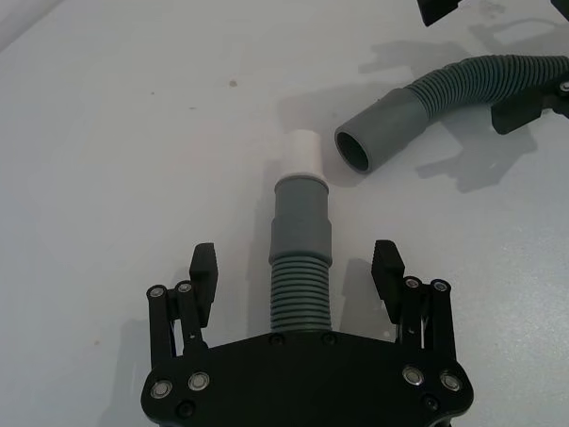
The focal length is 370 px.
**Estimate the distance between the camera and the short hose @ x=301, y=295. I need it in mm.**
126

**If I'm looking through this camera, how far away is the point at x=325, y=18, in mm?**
226

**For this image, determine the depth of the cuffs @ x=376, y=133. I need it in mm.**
151

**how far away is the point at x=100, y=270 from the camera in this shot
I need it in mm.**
129

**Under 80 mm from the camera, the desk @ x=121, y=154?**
no

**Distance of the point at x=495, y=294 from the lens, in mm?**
141

